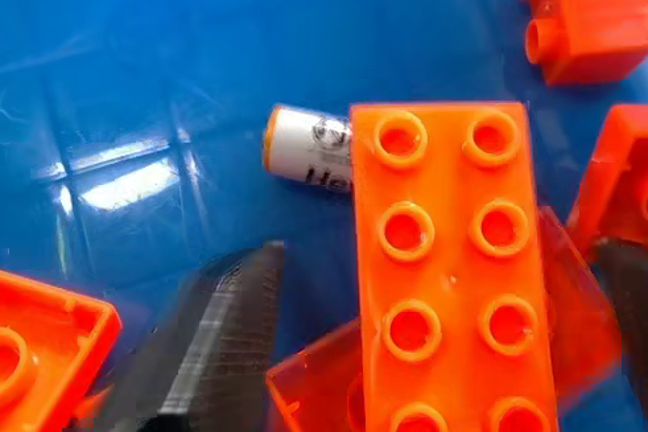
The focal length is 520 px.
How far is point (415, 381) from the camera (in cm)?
7.8
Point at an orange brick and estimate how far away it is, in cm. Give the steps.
Pixel: (461, 398)
Endpoints: (360, 295), (542, 285)
Apparent size = sqrt((542 - 360)**2 + (295 - 285)**2) = 182 px
Actual size ~ 2.8 cm
Depth = focal length * actual size / apparent size = 520 * 2.8 / 182 = 8.0 cm
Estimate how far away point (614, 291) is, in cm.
9.0
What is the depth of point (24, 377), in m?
0.085
